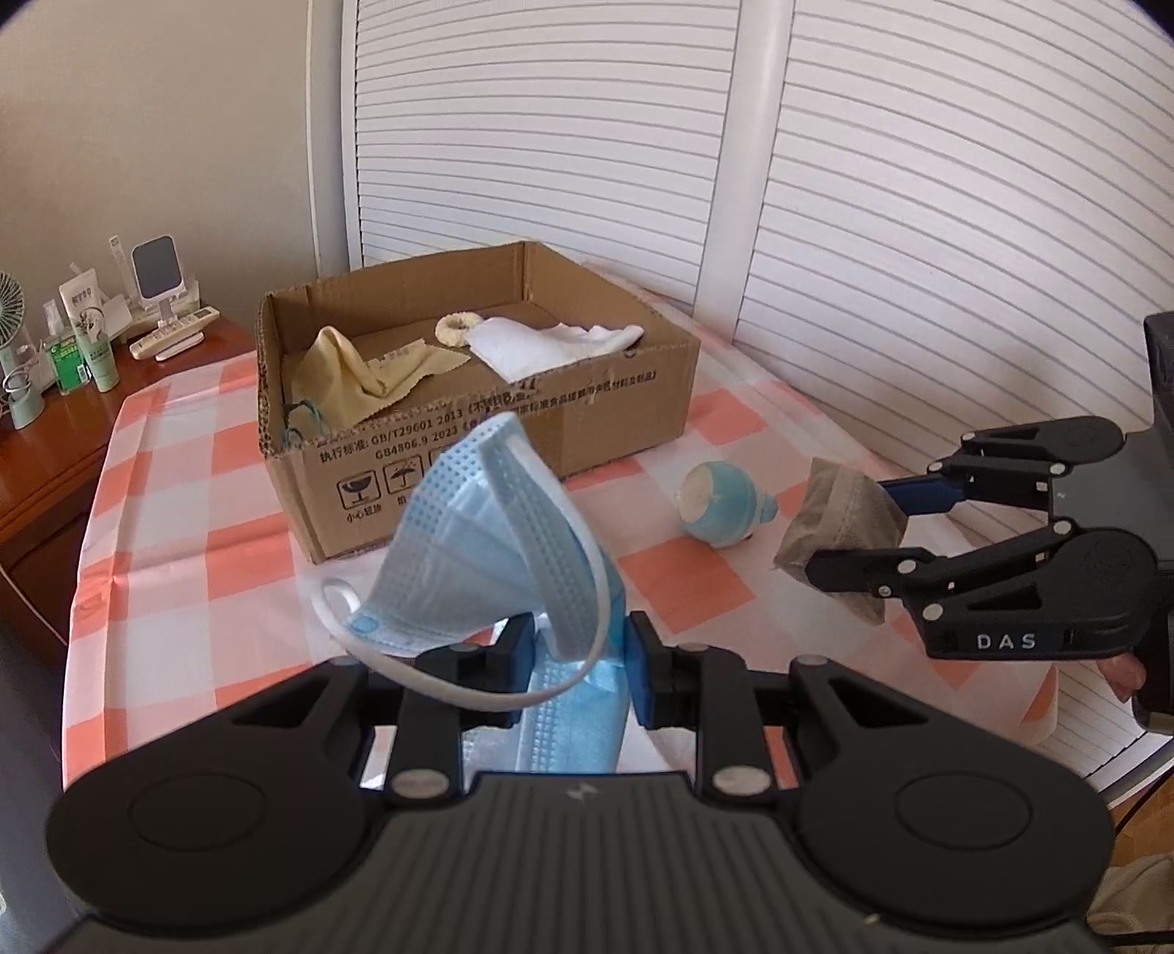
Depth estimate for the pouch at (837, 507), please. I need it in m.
0.210
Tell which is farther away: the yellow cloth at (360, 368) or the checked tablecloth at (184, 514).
yellow cloth
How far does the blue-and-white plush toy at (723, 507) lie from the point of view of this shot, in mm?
277
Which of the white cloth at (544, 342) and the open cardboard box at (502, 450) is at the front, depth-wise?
open cardboard box
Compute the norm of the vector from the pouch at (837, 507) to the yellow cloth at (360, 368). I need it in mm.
312
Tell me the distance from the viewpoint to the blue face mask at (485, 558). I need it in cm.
12.8
